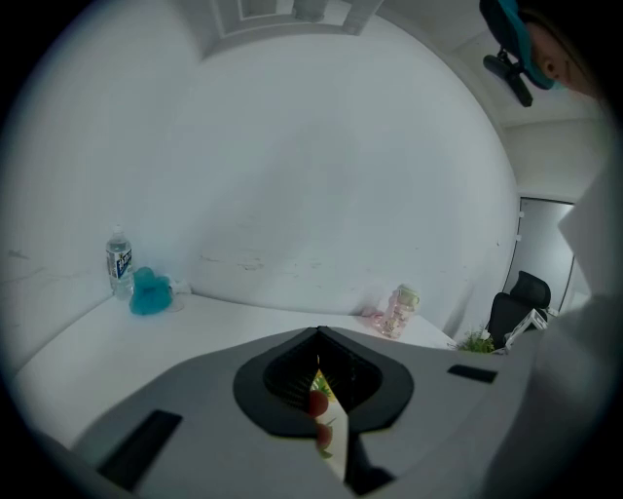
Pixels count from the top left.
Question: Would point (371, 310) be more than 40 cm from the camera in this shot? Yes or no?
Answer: yes

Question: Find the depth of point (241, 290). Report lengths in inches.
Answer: 16.6

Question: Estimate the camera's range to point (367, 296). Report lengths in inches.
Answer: 21.1

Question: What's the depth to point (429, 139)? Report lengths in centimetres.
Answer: 44.0

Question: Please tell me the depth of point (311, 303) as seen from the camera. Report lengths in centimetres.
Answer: 48.5

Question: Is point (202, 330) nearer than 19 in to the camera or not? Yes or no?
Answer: yes

